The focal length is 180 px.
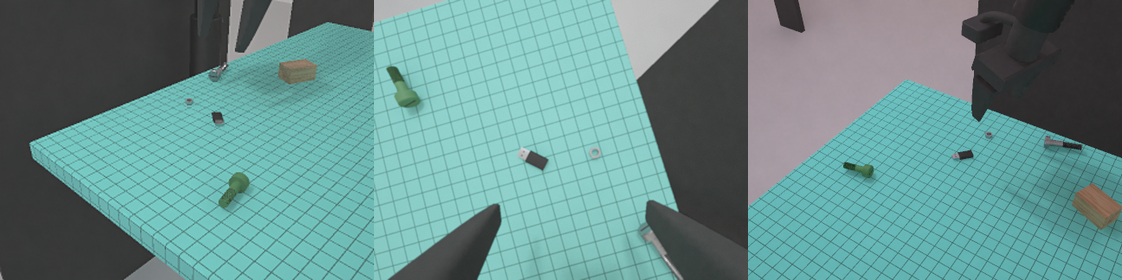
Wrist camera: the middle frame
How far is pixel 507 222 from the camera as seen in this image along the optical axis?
22.0 cm

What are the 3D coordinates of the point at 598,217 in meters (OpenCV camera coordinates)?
(0.046, 0.096, 0.217)

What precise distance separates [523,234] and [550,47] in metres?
0.240

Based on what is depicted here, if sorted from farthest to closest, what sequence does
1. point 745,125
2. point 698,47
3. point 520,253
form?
point 698,47 → point 745,125 → point 520,253

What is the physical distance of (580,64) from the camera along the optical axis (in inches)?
8.91

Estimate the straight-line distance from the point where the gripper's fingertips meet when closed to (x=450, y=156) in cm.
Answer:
18.9

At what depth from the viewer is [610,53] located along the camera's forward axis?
22.6 cm

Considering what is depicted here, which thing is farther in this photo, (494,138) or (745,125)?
(745,125)

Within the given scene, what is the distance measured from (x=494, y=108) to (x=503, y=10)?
0.131 meters

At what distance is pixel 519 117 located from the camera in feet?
0.740

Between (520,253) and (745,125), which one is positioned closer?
(520,253)

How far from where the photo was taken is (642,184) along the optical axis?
0.712 ft

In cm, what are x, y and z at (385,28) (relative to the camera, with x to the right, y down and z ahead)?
(-23.6, -15.1, 23.6)

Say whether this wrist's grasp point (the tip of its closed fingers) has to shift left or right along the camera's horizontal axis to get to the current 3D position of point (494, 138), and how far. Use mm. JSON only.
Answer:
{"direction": "left", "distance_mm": 93}

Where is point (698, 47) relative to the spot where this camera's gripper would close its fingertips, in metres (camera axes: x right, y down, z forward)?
(0.404, -0.327, 0.416)

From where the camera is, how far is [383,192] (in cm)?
22.6

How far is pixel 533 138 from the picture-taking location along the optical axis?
224mm

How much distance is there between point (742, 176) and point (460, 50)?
2.449ft

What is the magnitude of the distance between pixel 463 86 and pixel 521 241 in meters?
0.212

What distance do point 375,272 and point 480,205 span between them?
0.156 m

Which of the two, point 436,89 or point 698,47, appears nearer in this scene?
point 436,89

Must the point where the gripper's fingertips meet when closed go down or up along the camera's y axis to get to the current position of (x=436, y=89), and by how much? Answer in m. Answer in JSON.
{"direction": "up", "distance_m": 0.113}

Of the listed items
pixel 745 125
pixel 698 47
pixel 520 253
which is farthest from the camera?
pixel 698 47

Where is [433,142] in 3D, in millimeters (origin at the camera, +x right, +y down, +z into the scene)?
(-165, 3, 227)

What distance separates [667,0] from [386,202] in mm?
1664

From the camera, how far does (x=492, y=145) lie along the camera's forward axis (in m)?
0.225

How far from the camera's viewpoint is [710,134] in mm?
577
